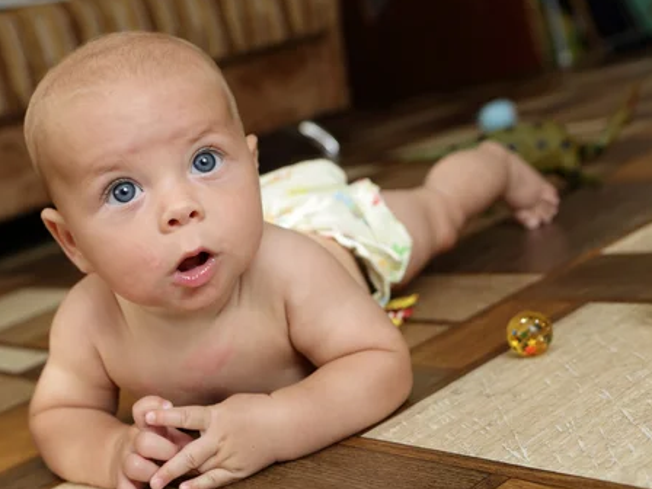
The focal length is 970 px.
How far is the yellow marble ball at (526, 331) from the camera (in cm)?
71.9
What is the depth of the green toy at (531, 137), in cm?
130.7
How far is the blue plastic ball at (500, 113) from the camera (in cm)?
197.9
